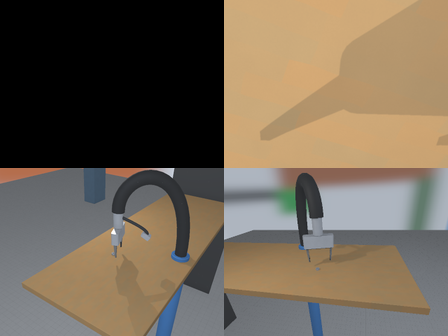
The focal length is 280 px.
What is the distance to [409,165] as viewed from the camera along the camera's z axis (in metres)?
0.176

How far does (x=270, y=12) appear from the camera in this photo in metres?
0.129

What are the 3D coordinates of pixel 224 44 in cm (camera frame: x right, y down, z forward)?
(-5.5, -1.9, 13.5)

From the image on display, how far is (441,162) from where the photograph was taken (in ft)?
0.577

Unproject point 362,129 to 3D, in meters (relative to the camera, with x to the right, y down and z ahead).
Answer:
(0.015, 0.027, 0.162)

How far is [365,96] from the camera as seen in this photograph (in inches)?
5.98

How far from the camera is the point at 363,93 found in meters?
0.151

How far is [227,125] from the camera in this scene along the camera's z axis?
157 mm

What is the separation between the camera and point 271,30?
13.3cm

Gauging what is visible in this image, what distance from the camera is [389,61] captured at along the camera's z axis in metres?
0.143

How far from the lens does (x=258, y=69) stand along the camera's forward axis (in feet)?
0.465

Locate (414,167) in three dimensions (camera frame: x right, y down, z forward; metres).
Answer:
(0.049, 0.053, 0.177)
